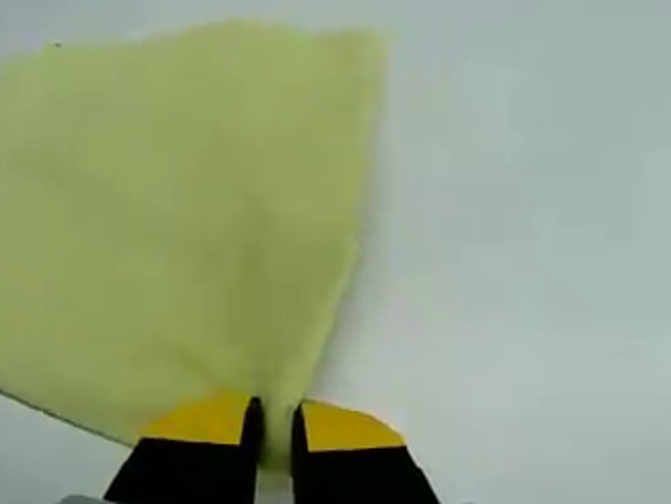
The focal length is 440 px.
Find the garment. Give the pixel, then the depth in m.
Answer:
(129, 211), 0.155 m

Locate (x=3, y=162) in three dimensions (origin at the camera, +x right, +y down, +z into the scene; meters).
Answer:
(-0.170, -0.043, 0.173)

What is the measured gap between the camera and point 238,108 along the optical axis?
0.594 ft

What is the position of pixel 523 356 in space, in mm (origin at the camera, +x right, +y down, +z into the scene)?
(61, 35, 130)

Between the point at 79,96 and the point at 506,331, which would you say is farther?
the point at 79,96

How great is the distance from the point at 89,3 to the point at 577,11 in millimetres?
395

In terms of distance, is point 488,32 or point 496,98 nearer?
point 496,98

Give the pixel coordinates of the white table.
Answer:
[616, 203]

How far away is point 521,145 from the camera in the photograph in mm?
174

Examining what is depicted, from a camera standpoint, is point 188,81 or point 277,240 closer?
point 277,240

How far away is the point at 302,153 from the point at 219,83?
0.065m

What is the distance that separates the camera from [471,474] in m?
0.113

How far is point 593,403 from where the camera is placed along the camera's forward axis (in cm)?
11.9

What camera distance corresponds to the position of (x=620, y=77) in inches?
7.75

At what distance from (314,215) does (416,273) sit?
0.132 ft

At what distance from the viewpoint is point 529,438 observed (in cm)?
11.6

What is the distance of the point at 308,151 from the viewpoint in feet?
0.546

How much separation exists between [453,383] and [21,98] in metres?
0.270

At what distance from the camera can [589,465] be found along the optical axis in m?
0.109
